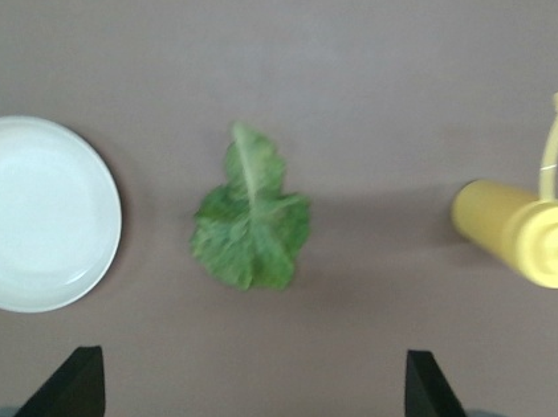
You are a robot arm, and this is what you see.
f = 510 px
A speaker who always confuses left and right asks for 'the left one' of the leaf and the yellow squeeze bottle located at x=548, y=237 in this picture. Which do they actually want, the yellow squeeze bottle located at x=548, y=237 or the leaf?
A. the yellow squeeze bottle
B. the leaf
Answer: A
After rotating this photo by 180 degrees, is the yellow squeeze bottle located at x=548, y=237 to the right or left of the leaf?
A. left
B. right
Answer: A
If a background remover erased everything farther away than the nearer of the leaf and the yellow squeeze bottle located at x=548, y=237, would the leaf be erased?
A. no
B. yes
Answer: B
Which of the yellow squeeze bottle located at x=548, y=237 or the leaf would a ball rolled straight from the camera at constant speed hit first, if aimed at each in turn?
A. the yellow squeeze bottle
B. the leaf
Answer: A
